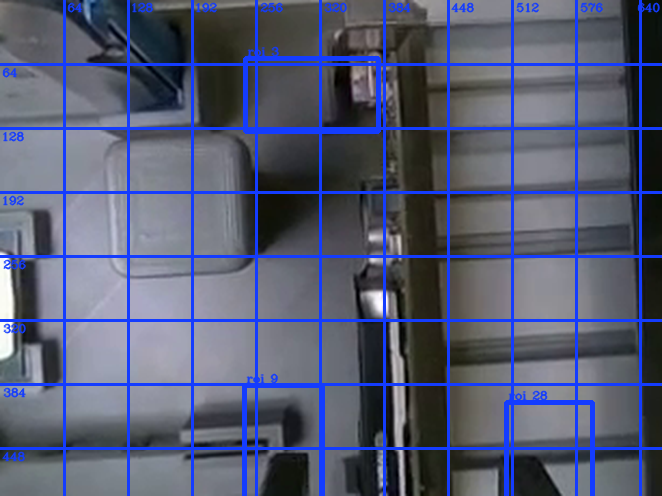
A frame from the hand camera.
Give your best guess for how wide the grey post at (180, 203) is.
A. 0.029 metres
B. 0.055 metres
A
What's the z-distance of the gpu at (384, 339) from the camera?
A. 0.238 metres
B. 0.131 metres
A
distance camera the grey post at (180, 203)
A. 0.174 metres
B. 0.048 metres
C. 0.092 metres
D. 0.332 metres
A
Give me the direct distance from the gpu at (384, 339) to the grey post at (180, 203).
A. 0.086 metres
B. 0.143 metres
A
